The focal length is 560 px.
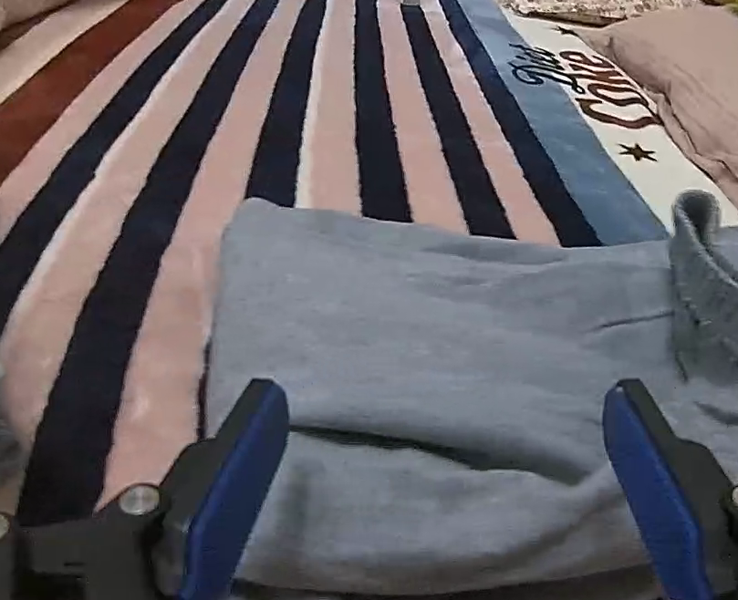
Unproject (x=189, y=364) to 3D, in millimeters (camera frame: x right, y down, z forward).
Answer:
(-80, 29, 238)

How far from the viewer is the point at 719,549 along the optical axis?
0.208ft

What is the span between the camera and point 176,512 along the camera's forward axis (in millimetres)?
79

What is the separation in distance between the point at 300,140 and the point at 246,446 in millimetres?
337

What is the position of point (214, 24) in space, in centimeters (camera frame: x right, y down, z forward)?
(-19.2, -31.8, 58.8)

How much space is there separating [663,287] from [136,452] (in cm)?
24.3

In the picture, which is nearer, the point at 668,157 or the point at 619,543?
the point at 619,543

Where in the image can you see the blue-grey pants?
(452, 347)

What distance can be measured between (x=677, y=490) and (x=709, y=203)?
19.5 cm

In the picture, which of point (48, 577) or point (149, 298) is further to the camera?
point (149, 298)

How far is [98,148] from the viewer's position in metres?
0.357

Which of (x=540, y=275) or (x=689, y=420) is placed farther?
(x=540, y=275)

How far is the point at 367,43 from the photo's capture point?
1.925ft

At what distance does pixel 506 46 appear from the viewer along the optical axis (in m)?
0.647

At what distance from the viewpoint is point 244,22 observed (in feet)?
1.978

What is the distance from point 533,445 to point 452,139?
31.9 cm

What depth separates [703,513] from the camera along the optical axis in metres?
0.070

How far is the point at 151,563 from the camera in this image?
7.0 centimetres

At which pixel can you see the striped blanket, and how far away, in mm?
(305,99), 457 mm
